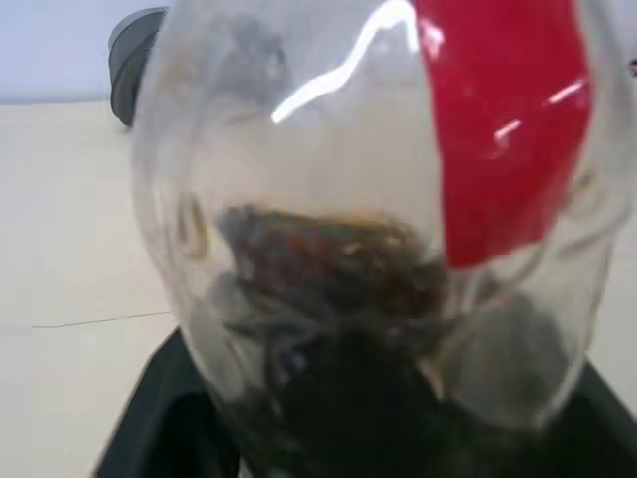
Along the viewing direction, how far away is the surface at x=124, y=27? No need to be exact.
31 centimetres.
